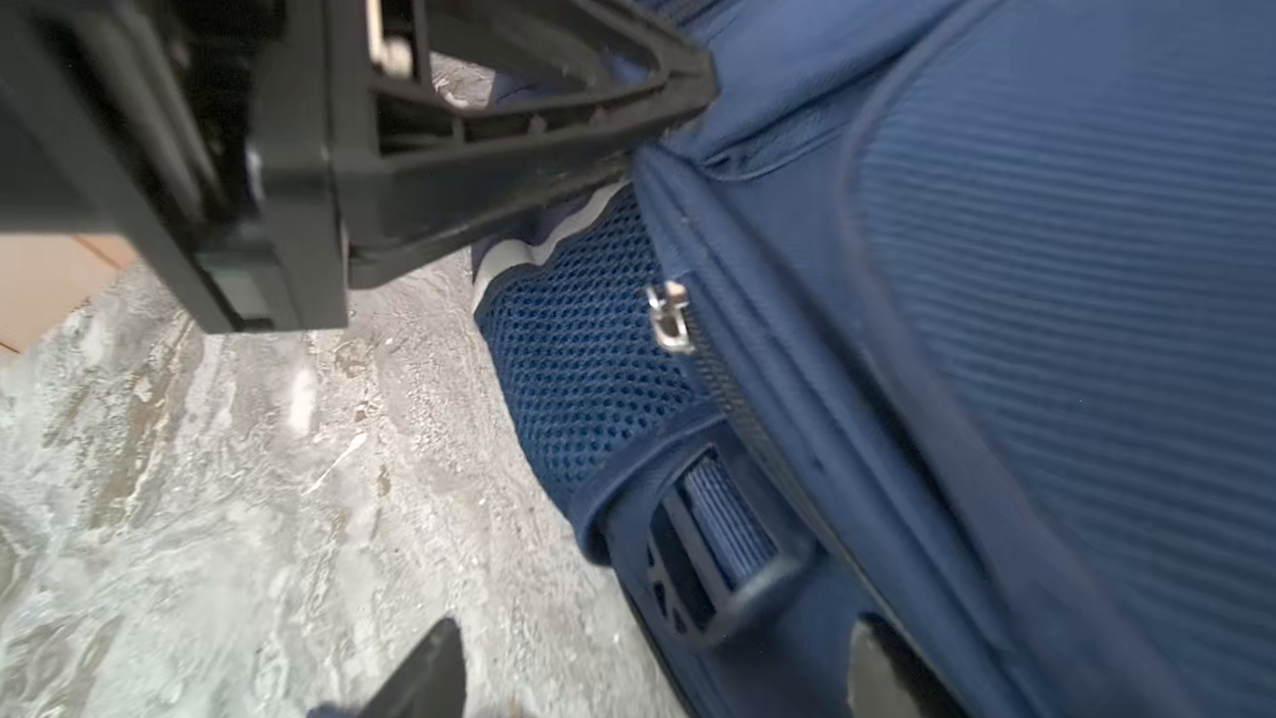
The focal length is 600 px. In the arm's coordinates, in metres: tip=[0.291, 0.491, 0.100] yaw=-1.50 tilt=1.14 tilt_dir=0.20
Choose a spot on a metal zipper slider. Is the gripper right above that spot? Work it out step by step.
Metal zipper slider: at (670, 302)
Where the gripper would land: (732, 708)
Offset right in the image ≈ 0.009 m (measured in the arm's xy plane; from this camera angle, the point appears left of the landing spot)
Offset up in the image ≈ 0.052 m
Image right, in the arm's axes = (cos(yaw), sin(yaw)) = (cos(-1.50), sin(-1.50)) = (0.071, -0.997)
Image up, in the arm's axes = (-sin(yaw), cos(yaw)) = (0.997, 0.071)
Move = offset right · image right + offset up · image up = 0.009 · (0.071, -0.997) + 0.052 · (0.997, 0.071) = (0.052, -0.005) m
New position = tip + move = (0.291, 0.491) + (0.052, -0.005) = (0.343, 0.486) m
Distance to move = √(0.052² + (-0.005)²) = 0.052 m
Lined up (within 0.02 m)? 0.052 ≥ 0.02, so no
